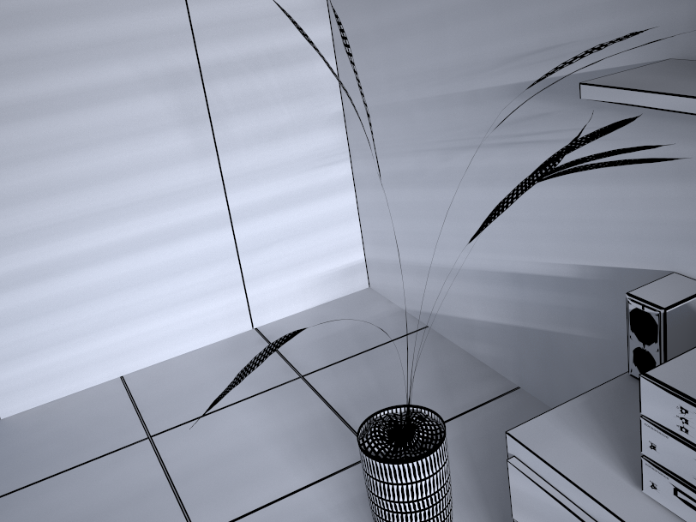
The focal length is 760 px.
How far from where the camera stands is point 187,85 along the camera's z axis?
301 centimetres

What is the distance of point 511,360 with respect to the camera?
2732mm

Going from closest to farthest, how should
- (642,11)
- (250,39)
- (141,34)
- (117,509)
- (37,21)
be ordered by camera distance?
(642,11) < (117,509) < (37,21) < (141,34) < (250,39)

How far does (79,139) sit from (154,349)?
0.95 meters

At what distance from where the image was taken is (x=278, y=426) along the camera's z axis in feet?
9.00

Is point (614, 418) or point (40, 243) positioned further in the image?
point (40, 243)

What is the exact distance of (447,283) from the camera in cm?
298

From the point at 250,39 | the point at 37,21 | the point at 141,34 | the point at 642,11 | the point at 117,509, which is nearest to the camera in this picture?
the point at 642,11

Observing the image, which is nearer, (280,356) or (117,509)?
(117,509)

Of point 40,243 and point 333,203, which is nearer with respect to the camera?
point 40,243

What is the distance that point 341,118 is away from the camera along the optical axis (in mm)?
3357

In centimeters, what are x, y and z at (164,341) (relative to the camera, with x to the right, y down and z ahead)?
(-78, 34, 329)

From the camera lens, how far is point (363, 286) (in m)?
3.67

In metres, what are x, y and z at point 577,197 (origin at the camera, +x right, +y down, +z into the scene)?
(0.66, -0.18, 2.14)

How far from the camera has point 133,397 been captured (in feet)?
10.1

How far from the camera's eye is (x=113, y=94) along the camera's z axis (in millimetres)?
2889

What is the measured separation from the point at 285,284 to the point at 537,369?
1306mm

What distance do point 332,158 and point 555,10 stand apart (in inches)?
61.6

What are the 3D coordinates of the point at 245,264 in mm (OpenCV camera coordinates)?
(-451, 13, 3355)

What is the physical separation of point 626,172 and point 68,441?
7.10 feet

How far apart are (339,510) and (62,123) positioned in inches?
67.7

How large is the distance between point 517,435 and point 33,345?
2066mm

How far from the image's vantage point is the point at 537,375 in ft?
8.56
